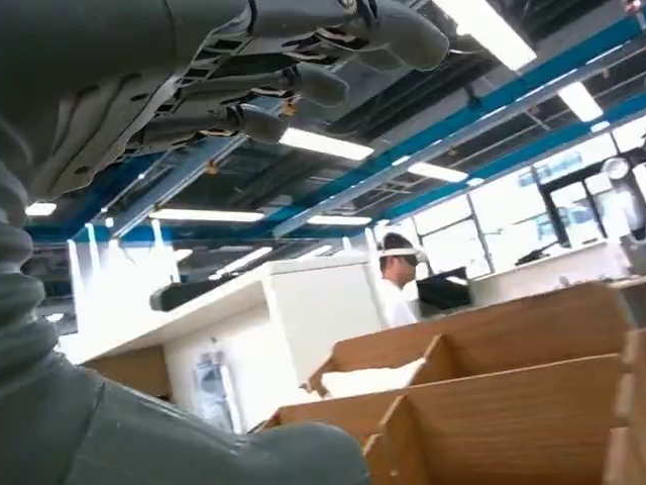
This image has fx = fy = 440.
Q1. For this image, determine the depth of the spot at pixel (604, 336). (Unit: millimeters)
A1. I'd say 199mm.

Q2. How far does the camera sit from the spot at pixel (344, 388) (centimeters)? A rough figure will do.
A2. Looks like 27cm.

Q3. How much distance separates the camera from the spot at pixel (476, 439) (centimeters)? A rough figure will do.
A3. 19cm from the camera.

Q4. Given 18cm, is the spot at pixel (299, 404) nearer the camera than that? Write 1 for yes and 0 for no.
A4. 0

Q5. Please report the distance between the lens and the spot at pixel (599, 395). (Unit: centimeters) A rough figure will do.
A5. Roughly 16cm.

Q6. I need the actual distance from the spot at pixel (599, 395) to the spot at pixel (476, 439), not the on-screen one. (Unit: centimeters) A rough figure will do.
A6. approx 6cm

